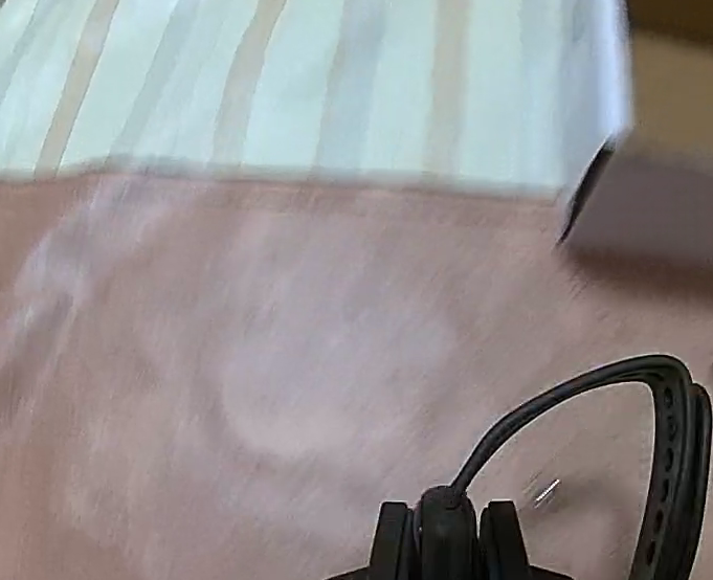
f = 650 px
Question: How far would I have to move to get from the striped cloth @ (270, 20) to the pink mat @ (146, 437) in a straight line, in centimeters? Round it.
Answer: 17 cm

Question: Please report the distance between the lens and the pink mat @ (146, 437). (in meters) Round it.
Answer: 0.19 m

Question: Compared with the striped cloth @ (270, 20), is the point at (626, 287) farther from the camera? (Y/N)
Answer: N

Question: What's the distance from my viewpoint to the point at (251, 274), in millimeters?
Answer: 209 mm

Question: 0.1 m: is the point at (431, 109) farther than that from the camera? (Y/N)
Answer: Y

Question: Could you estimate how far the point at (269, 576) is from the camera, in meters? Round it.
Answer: 0.18 m

